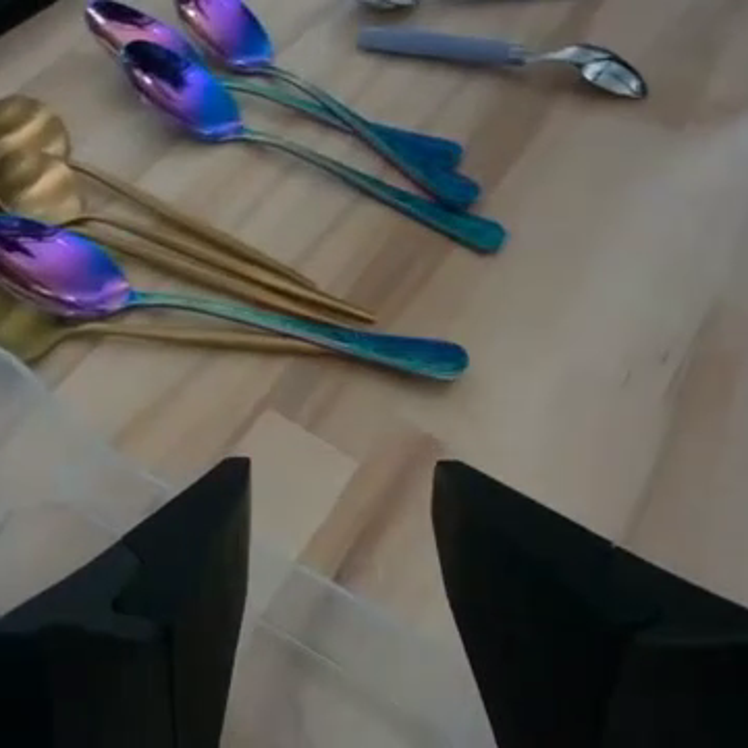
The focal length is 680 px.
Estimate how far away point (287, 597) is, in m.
0.228
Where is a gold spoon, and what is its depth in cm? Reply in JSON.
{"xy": [21, 125], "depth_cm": 31.0}
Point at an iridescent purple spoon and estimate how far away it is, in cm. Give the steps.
Position in the image: (177, 86)
Endpoints: (123, 60), (484, 253)
Size in pixels = √((484 − 123)² + (253 − 60)²) = 409 px
Real size ≈ 19.6 cm
Distance from the camera = focal length × real size ÷ size in pixels = 680 × 19.6 ÷ 409 = 32.6 cm
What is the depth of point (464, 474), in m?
0.099
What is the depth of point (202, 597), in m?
0.071
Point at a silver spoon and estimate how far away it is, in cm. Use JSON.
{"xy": [603, 69], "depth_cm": 38.0}
